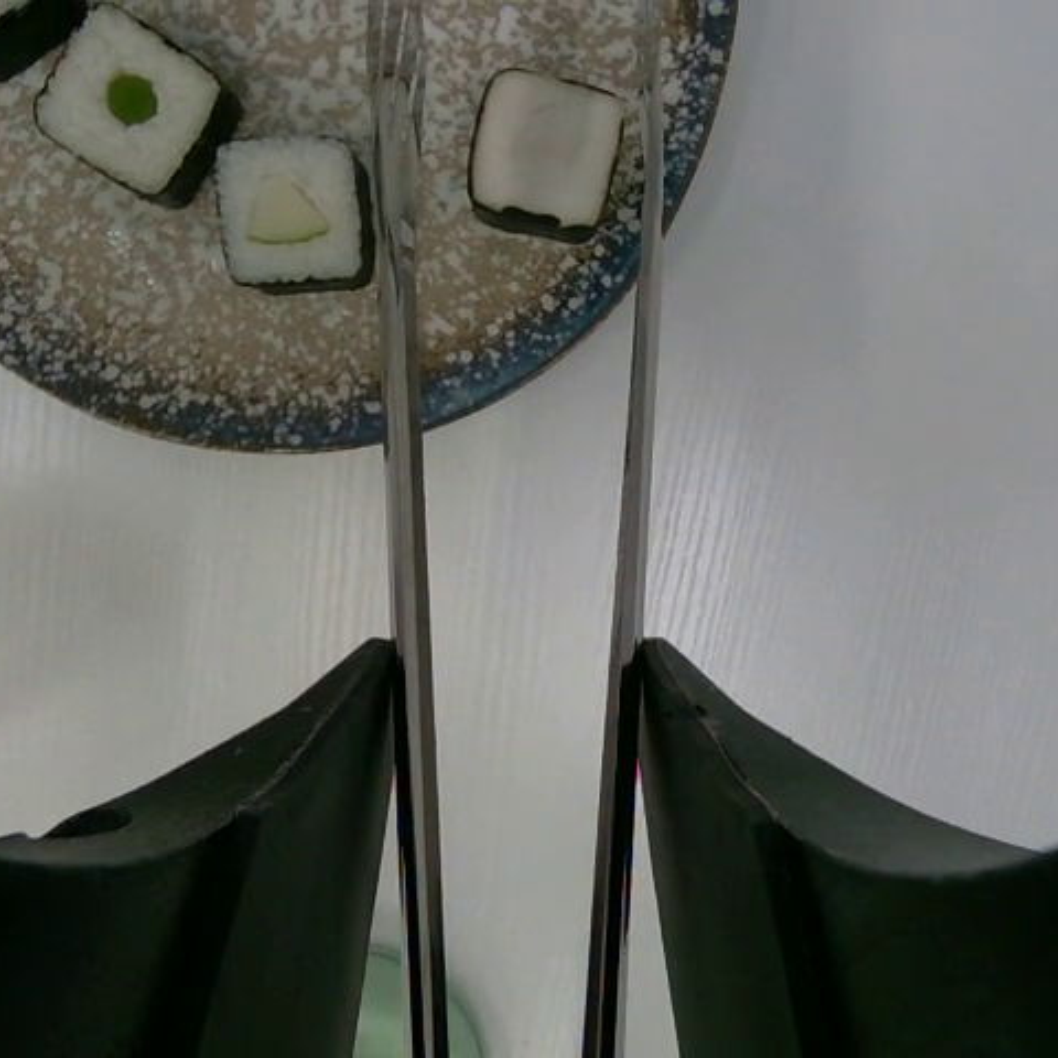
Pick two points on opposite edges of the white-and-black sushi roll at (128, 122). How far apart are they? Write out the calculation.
Physical size ≈ 4.0 cm
Edges: (99, 169), (175, 47)
Size in pixels = sqrt((175 - 99)^2 + (169 - 47)^2) = 144 px
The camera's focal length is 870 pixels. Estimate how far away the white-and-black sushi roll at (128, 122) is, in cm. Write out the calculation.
Depth = focal length * physical size / size in pixels = 870 * 4.0 / 144 = 24.2 cm
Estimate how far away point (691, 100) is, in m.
0.256
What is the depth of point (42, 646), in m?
0.300
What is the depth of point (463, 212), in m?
0.269
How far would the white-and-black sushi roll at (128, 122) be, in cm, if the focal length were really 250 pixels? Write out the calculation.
Depth = focal length * physical size / size in pixels = 250 * 4.0 / 144 = 6.9 cm
